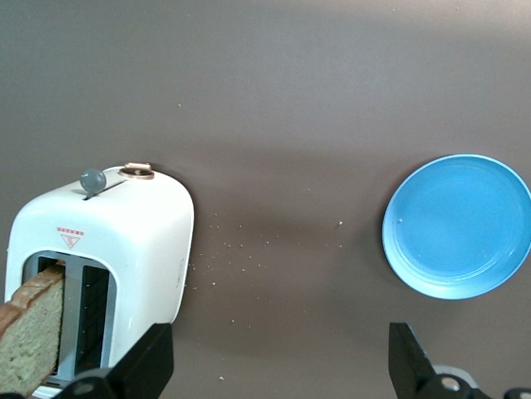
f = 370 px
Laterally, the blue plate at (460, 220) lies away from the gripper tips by 8.6in right.
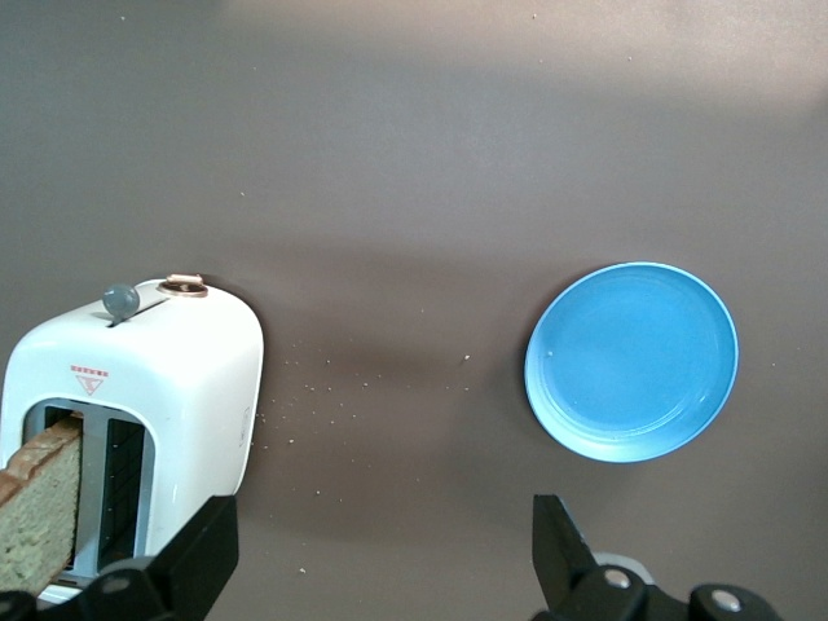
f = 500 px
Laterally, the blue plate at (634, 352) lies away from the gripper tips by 8.6in right.
